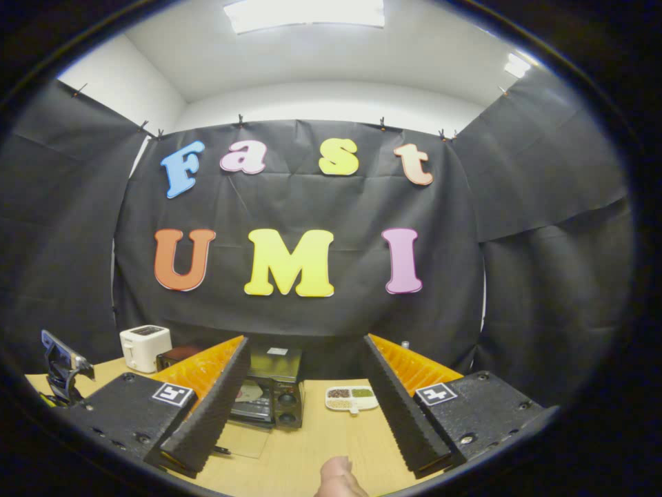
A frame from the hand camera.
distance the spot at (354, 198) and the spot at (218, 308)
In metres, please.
0.760

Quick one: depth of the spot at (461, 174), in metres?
0.956

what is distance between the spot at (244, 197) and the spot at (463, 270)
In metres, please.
1.032

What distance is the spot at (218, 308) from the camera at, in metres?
0.756

